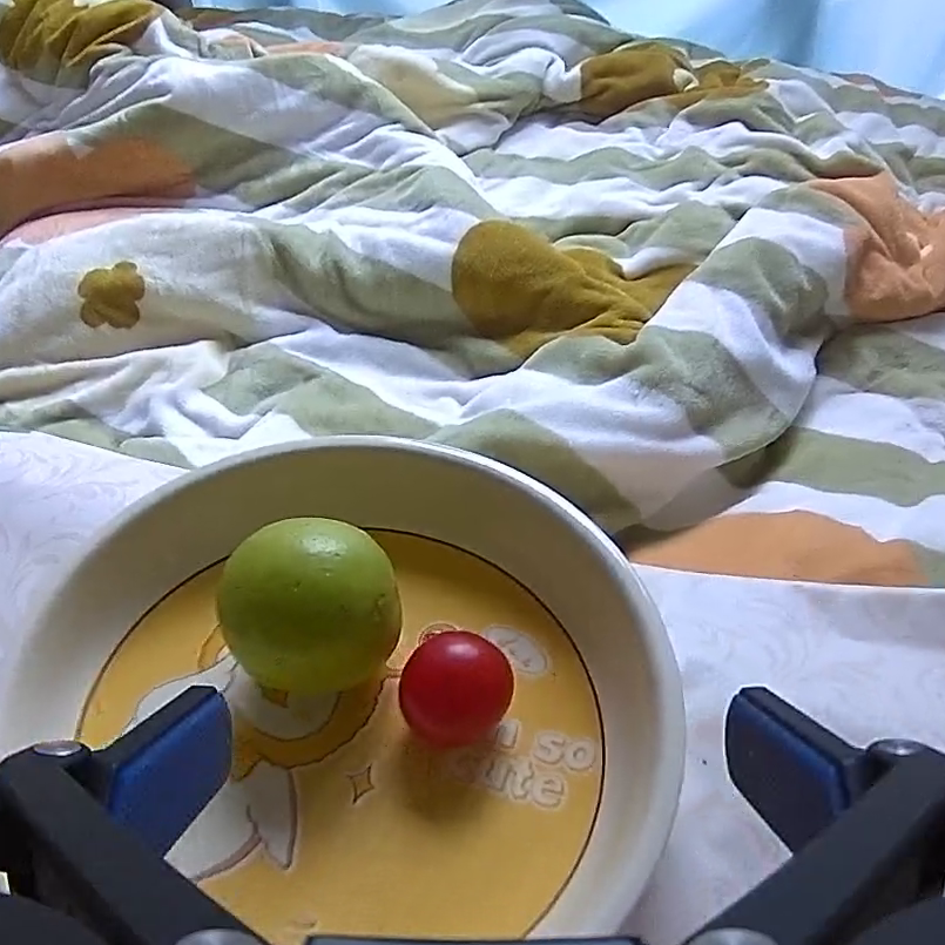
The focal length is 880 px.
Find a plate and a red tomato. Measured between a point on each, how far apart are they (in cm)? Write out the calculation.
Plate: at (649, 663), depth ≈ 22.3 cm
Red tomato: at (456, 689), depth ≈ 22.9 cm
Gap in the image plane ≈ 5.1 cm
Depth gap = 22.9 − 22.3 = 0.6 cm
Straight-line distance = √(gap in the image plane² + depth gap²) = √(5.1² + 0.6²) = 5.1 cm
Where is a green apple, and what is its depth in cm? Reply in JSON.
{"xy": [309, 607], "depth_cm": 22.6}
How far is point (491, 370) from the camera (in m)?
0.620
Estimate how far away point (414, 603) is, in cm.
27.2
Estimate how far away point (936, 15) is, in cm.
104.9
